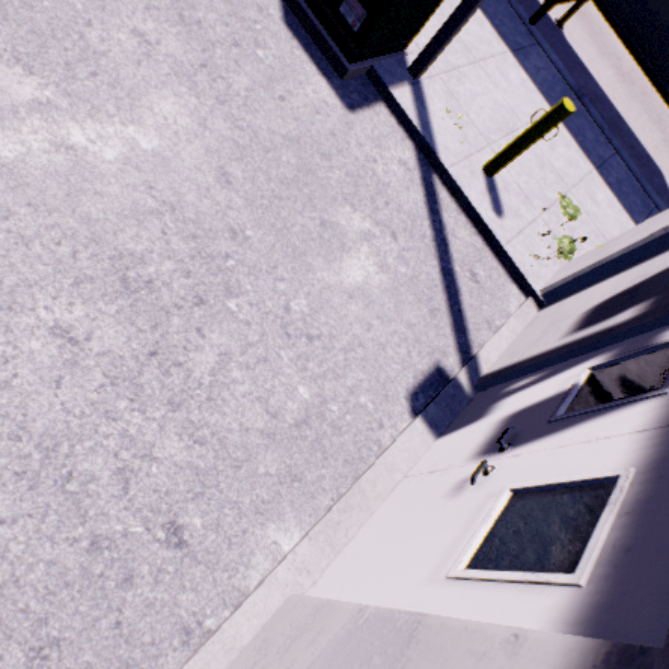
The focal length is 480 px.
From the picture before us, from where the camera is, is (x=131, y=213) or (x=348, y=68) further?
(x=348, y=68)

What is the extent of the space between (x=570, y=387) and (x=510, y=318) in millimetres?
2366

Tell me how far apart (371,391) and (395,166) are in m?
3.09

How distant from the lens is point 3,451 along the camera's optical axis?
2834 millimetres

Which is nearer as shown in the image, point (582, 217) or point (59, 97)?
point (59, 97)

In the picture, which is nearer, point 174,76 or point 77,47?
point 77,47

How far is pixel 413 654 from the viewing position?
217 cm

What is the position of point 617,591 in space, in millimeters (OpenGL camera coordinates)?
(1107, -1027, -1992)

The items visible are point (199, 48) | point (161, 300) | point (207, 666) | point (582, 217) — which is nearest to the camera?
point (207, 666)

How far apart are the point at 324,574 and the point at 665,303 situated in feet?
11.4

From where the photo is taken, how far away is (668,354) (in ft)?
12.0

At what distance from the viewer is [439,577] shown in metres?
2.74

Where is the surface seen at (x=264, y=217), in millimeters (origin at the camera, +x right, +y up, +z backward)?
(-717, 1139, -4803)

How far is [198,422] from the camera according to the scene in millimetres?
3627

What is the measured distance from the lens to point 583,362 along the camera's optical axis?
4.38m

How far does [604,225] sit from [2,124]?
27.8ft

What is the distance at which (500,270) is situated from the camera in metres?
6.69

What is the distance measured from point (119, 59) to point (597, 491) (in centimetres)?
522

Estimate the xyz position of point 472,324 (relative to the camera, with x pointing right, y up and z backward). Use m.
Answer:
(1.58, 0.09, -5.93)

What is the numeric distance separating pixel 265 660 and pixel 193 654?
1.77ft

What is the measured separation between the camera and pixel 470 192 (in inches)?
265

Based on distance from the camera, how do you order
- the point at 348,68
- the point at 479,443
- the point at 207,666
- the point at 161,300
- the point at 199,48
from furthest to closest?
the point at 348,68
the point at 199,48
the point at 479,443
the point at 161,300
the point at 207,666

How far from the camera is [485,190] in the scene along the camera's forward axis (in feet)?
22.8
